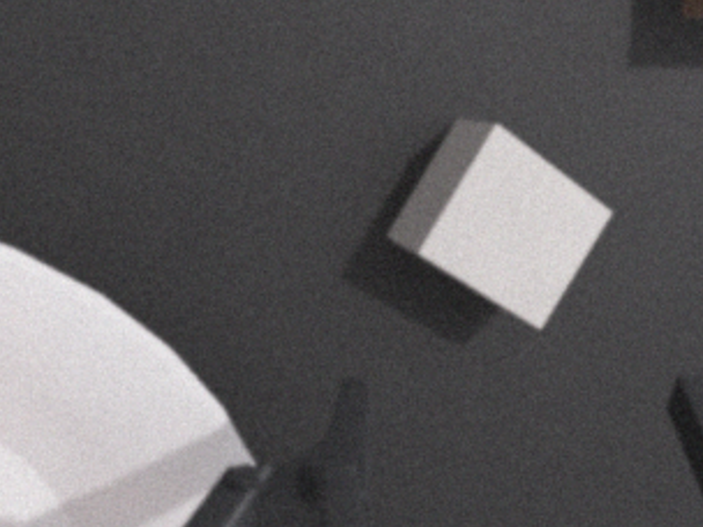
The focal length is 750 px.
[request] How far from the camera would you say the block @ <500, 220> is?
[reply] 175 millimetres.
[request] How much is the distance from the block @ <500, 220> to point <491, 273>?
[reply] 13 millimetres.
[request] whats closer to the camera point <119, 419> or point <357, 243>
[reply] Point <119, 419>.
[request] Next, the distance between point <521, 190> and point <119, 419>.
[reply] 104 millimetres.
